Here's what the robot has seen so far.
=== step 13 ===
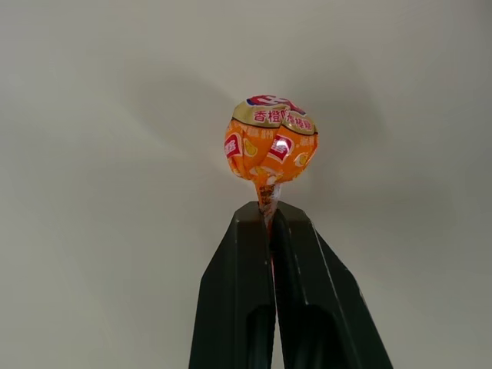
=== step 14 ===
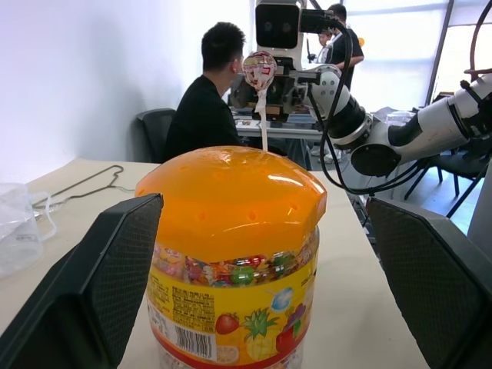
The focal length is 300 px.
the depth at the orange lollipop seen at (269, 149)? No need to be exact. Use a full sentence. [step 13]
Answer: The distance between the lens and the orange lollipop seen at (269, 149) is 83 mm.
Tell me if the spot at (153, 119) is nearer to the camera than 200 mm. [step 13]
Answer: yes
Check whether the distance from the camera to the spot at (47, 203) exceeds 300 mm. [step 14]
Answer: yes
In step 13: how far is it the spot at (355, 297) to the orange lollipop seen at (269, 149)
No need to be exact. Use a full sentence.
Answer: The real-world distance between the spot at (355, 297) and the orange lollipop seen at (269, 149) is approximately 42 mm.
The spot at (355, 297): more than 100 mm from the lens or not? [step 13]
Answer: no
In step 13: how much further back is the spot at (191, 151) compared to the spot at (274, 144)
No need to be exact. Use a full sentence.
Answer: The spot at (191, 151) is more remote from the camera than the spot at (274, 144) by 33 mm.
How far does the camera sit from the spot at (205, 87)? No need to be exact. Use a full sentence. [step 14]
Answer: The distance from the camera to the spot at (205, 87) is 1158 mm.
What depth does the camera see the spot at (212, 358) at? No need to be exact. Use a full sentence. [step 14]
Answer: From the lens, the spot at (212, 358) is about 198 mm away.
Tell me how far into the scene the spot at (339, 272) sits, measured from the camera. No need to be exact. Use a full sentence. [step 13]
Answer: The distance between the lens and the spot at (339, 272) is 66 mm.
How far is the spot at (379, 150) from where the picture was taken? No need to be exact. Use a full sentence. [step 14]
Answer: From the lens, the spot at (379, 150) is about 433 mm away.
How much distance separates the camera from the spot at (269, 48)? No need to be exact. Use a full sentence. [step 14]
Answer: The estimated depth of the spot at (269, 48) from the camera is 294 mm.
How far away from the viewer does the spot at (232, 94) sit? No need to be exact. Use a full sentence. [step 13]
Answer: Relative to the camera, the spot at (232, 94) sits at a depth of 115 mm.
